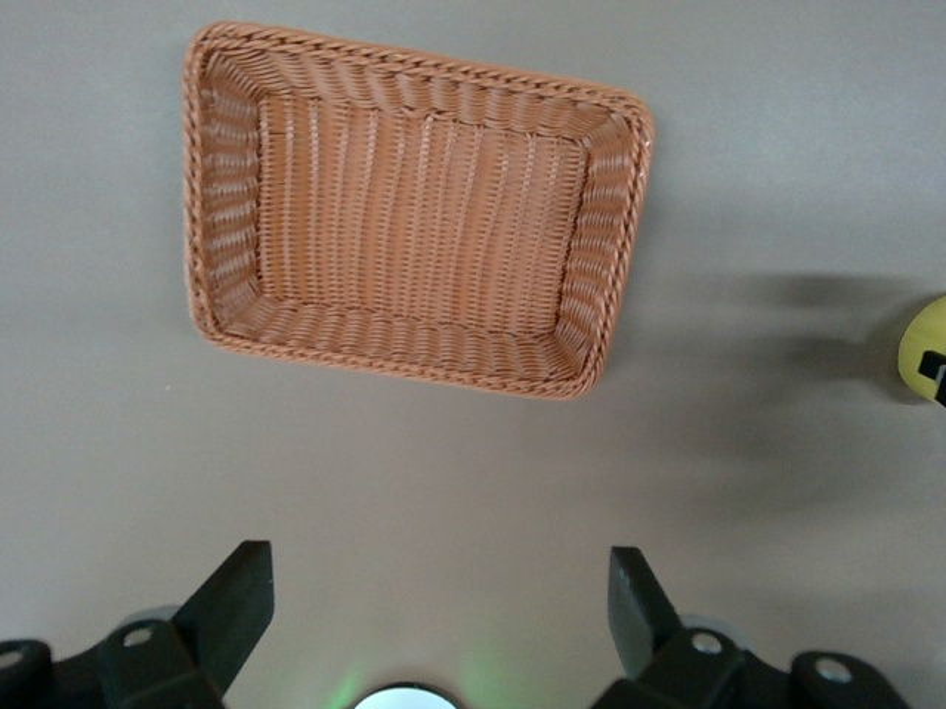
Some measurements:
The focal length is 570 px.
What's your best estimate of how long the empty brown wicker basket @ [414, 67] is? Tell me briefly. 13.5 inches, roughly.
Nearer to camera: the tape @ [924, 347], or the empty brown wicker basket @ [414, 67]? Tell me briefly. The empty brown wicker basket, I think.
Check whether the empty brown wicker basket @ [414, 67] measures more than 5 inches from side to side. Yes
